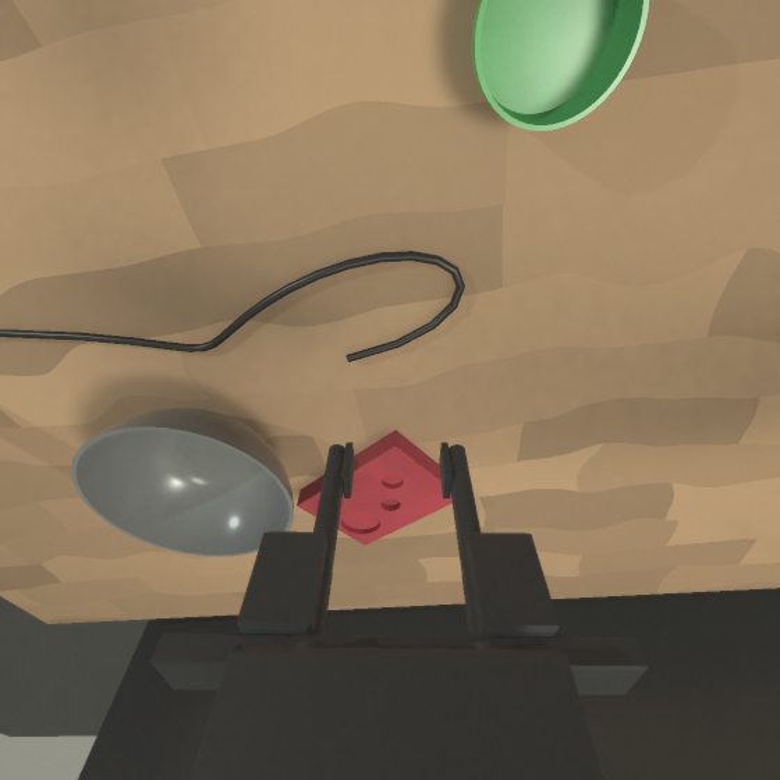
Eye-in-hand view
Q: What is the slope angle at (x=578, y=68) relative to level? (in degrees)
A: 0°
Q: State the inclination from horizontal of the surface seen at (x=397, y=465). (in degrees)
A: 0°
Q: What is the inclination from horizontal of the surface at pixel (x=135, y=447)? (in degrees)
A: 48°
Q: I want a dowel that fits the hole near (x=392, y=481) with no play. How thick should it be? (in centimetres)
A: 2 centimetres
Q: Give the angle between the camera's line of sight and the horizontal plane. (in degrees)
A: 51°
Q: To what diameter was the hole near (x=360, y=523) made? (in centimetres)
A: 3 centimetres
